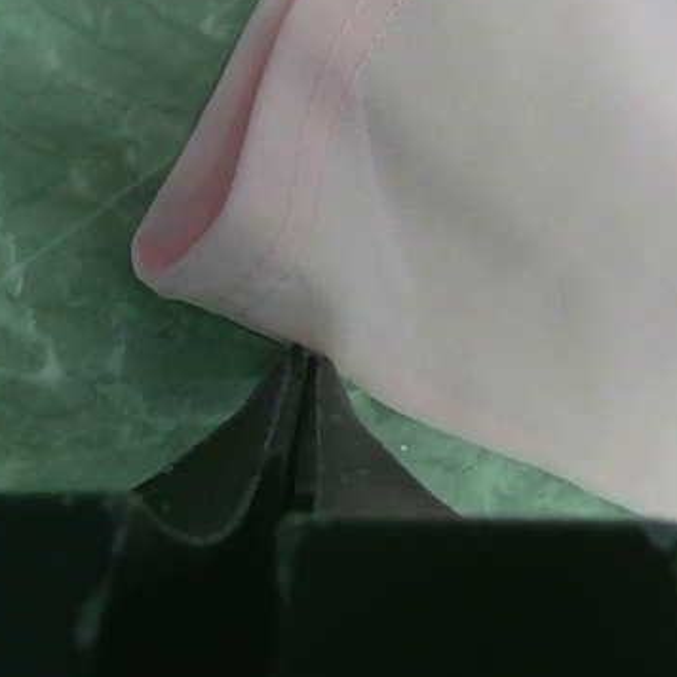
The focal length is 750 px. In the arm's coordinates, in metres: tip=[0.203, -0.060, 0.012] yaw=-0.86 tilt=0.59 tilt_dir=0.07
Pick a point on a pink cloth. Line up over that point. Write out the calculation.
Pink cloth: pixel (571, 143)
Spot straight below the gripper: (300, 359)
Offset right in the image ≈ 0.058 m
Offset up in the image ≈ 0.041 m
Image right, in the arm's axes = (cos(yaw), sin(yaw)) = (cos(-0.86), sin(-0.86)) = (0.652, -0.758)
Image up, in the arm's axes = (-sin(yaw), cos(yaw)) = (0.758, 0.652)
Move = offset right * image right + offset up * image up = 0.058 * (0.652, -0.758) + 0.041 * (0.758, 0.652) = (0.069, -0.017) m
New position = tip + move = (0.203, -0.060) + (0.069, -0.017) = (0.272, -0.077) m
Distance to move = sqrt(0.069^2 + (-0.017)^2) = 0.071 m
Lined up before the move (within 0.02 m)? 0.071 >= 0.02, so no
